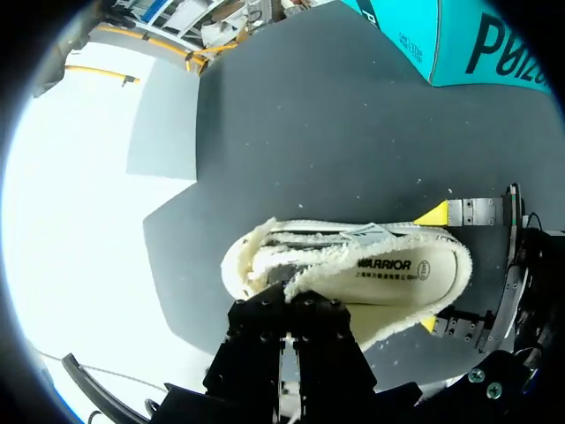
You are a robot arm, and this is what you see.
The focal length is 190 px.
<question>What is the distance between the camera and the surface at (391, 279) (centimetres)? Number only.</question>
<answer>13.4</answer>
<question>From where this photo was taken, how far away is the surface at (203, 192) (centimetres)? Number only.</question>
<answer>30.0</answer>
<question>What's the distance from my viewpoint to the surface at (214, 334) (centimetres)? Number only.</question>
<answer>31.5</answer>
<question>How far is the surface at (252, 171) from me, looking through this camera (centimetres)? Number only.</question>
<answer>24.7</answer>
